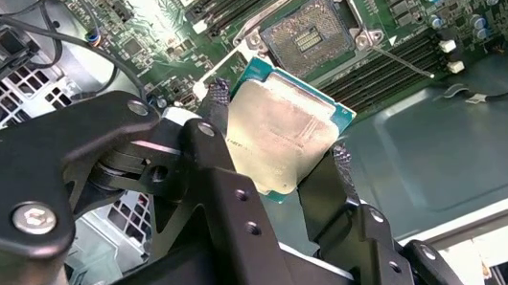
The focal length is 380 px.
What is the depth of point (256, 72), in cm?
14.6
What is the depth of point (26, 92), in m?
0.30
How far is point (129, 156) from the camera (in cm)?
10.2
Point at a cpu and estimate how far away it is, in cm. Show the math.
Position in the image: (283, 138)
Opposite edges: (228, 105), (320, 159)
Size in pixels = sqrt((320 - 228)**2 + (159 - 105)**2) = 107 px
True size ~ 4.1 cm
Depth = focal length * true size / size in pixels = 380 * 4.1 / 107 = 14.6 cm
